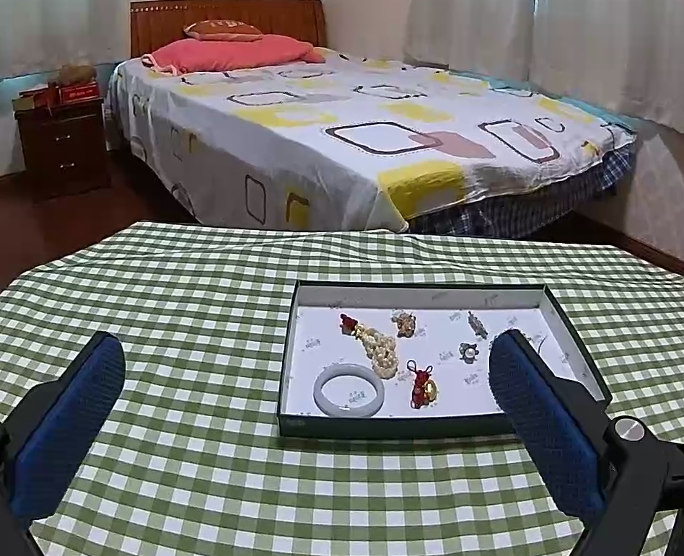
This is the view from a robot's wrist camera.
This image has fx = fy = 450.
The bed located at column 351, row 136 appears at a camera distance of 939 millimeters.
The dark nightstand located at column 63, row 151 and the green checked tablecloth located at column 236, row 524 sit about 2094 millimeters from each other.
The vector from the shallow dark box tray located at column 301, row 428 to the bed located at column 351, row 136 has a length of 720 millimeters.
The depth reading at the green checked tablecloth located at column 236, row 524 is 303 millimeters.
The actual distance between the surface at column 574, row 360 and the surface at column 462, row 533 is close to 249 millimeters.
